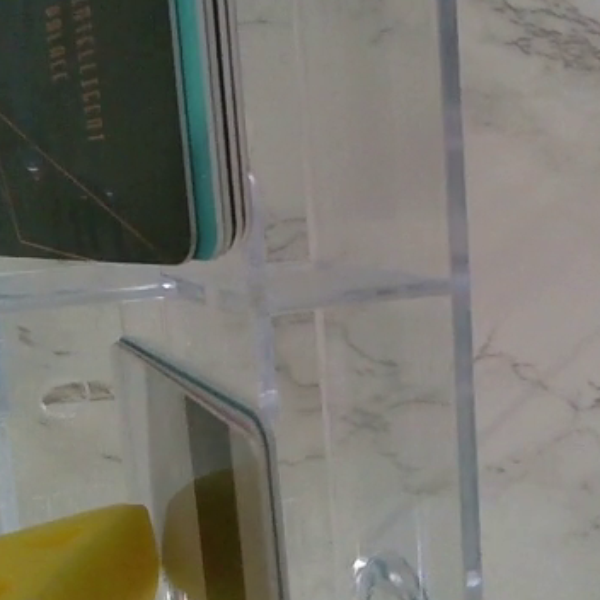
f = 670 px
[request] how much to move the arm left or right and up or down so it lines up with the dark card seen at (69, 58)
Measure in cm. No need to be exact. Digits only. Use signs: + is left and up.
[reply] (3, 6)
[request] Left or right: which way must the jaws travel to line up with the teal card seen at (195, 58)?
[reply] left
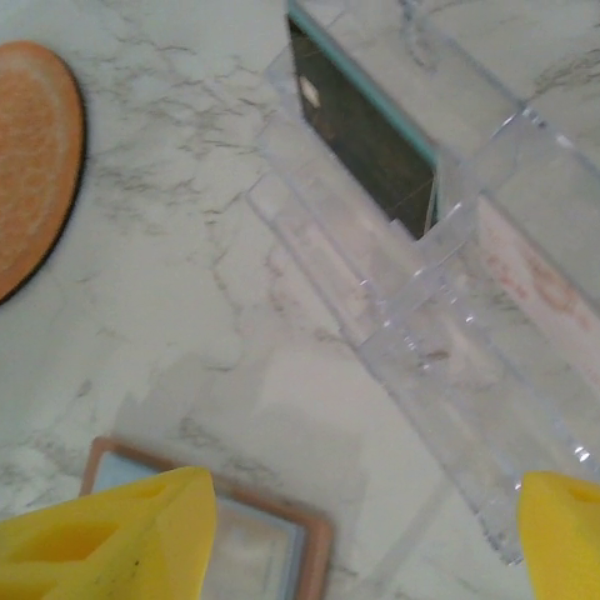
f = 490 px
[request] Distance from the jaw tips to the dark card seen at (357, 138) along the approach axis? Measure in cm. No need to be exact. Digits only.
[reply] 11
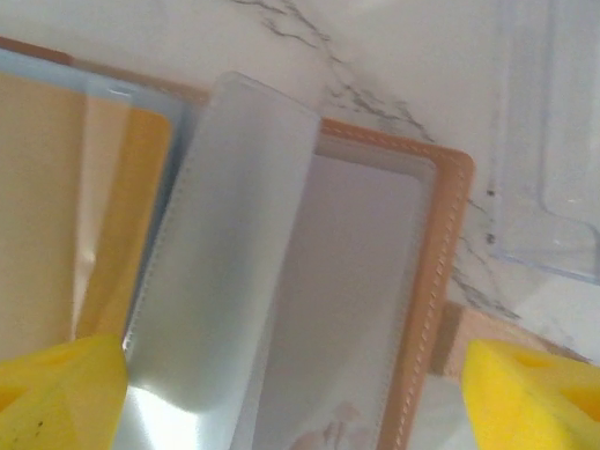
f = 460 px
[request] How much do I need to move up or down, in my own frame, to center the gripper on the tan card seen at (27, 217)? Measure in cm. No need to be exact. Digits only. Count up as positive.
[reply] 3
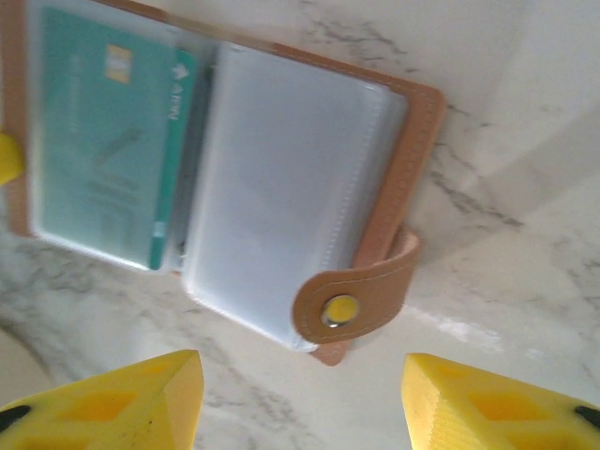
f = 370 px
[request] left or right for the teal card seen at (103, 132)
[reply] left
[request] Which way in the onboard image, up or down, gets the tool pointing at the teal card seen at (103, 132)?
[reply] up
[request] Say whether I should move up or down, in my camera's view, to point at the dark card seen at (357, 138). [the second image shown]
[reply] up
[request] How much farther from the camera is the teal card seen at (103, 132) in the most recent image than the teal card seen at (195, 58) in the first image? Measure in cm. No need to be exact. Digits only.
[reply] 8
